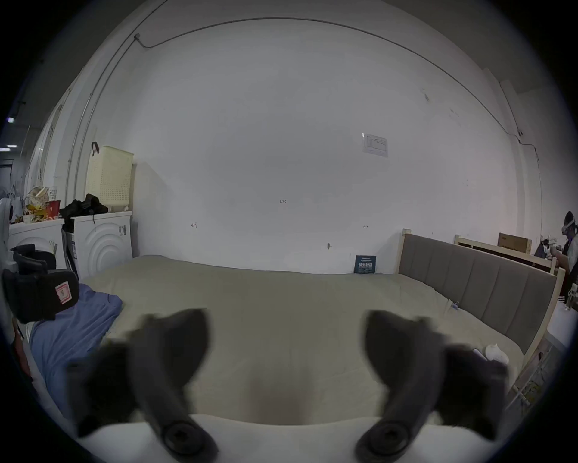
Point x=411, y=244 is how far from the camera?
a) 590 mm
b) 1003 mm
b) 1003 mm
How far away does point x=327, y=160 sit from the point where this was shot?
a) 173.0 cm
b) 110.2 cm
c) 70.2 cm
b) 110.2 cm
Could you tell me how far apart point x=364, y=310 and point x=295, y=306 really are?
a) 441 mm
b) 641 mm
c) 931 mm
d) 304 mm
d) 304 mm
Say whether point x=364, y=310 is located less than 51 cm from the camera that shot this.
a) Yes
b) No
b) No
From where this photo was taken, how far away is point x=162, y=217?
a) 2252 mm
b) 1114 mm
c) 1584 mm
b) 1114 mm
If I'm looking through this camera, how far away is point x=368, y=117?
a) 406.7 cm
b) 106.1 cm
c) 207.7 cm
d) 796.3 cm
b) 106.1 cm
